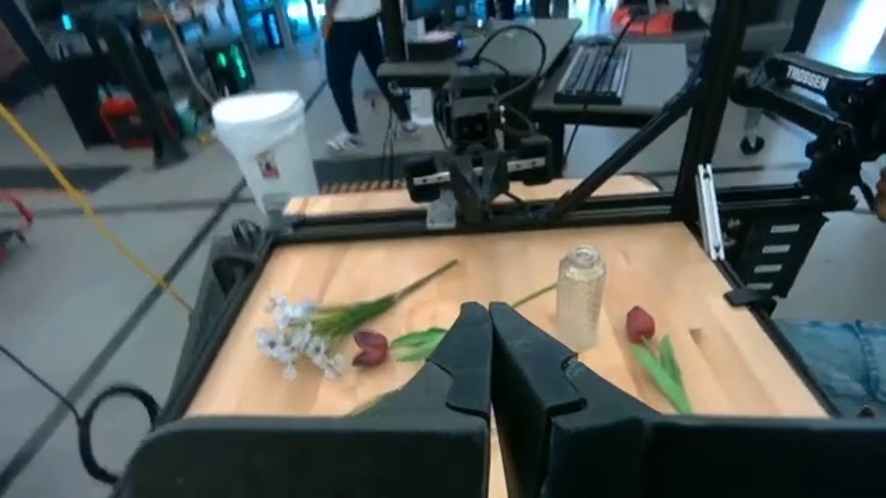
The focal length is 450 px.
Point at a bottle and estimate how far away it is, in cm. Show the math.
Pixel: (583, 269)
Endpoints: (557, 296), (601, 301)
Size in pixels = √((601 - 557)² + (301 - 296)²) = 44 px
Real size ≈ 5.2 cm
Distance = focal length × real size / size in pixels = 450 × 5.2 / 44 = 53.2 cm
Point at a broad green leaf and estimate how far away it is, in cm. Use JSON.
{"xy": [672, 389], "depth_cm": 49.4}
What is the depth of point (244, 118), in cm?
221.9
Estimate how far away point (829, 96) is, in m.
0.715
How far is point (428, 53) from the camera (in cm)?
119.3
